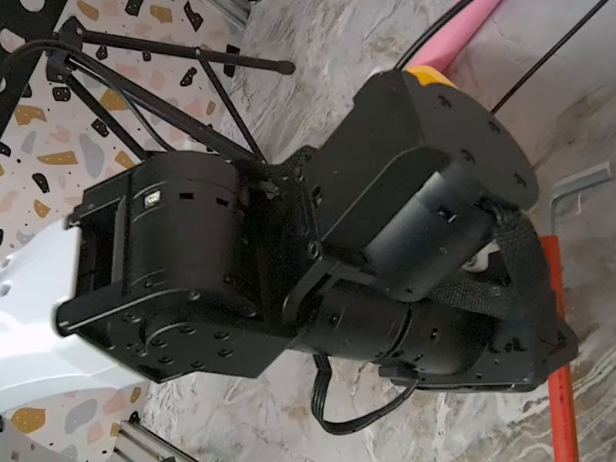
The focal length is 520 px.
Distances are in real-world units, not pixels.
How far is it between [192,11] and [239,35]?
0.097 metres

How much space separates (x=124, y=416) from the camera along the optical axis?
83.5 cm

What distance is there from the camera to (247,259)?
0.633ft

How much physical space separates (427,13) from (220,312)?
517 mm

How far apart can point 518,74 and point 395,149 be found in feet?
1.207

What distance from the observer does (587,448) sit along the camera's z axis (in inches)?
13.39

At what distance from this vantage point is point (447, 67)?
553 mm

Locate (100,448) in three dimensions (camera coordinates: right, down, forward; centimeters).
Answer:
(-34.5, 33.6, 80.9)

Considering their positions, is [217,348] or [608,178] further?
[608,178]

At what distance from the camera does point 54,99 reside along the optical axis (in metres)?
0.790

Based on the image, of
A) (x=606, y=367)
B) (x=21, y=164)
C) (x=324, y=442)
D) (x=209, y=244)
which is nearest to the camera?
(x=209, y=244)

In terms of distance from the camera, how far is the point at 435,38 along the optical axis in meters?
0.539

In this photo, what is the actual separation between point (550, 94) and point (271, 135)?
406 mm

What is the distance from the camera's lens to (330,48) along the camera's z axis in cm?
73.2

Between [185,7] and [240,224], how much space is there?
2.754 feet

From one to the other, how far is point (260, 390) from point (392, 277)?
1.465 feet

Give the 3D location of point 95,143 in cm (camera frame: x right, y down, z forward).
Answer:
(-34.0, -12.7, 82.6)

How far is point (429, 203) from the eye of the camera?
17.9 cm

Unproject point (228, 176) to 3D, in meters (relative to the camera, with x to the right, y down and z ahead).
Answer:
(-0.032, -0.019, 0.208)

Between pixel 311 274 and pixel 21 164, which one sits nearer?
pixel 311 274

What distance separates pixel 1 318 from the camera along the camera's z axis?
0.201 metres

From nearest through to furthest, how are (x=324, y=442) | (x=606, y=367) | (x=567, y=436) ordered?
(x=567, y=436) < (x=606, y=367) < (x=324, y=442)

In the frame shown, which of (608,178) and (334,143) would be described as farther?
(608,178)
